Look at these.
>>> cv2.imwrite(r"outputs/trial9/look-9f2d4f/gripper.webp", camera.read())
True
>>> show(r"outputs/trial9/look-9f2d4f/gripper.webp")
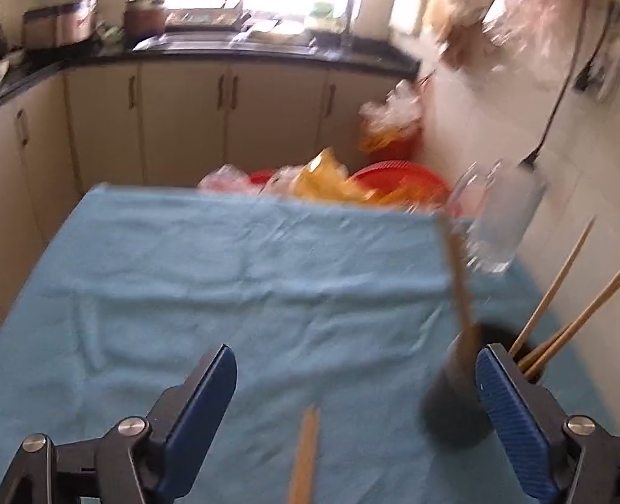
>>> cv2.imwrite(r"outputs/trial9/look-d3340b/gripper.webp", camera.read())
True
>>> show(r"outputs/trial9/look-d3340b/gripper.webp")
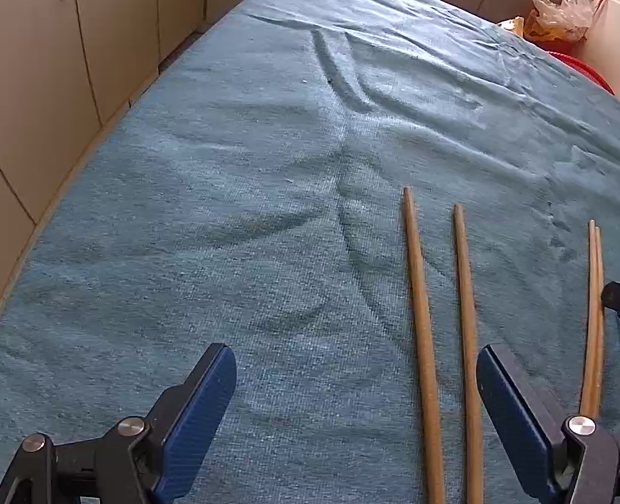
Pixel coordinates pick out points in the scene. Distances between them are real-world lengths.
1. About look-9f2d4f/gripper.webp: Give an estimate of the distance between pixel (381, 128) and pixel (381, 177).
about 31.0 centimeters
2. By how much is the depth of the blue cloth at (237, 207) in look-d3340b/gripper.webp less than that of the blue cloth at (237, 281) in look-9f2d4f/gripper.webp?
23.9 centimeters
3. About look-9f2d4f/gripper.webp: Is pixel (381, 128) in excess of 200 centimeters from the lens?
nope
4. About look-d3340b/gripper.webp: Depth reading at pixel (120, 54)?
about 97.7 centimeters
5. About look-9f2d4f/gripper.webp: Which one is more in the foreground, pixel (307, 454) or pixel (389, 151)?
pixel (307, 454)
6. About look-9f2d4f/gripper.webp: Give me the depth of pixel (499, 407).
about 9.1 centimeters
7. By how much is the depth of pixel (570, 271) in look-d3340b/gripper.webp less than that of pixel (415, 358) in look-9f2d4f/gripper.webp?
15.7 centimeters
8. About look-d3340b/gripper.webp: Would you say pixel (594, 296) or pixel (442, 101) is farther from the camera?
pixel (442, 101)
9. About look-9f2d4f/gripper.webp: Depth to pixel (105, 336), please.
about 34.4 centimeters
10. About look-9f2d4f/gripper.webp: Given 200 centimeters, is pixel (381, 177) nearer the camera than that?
yep
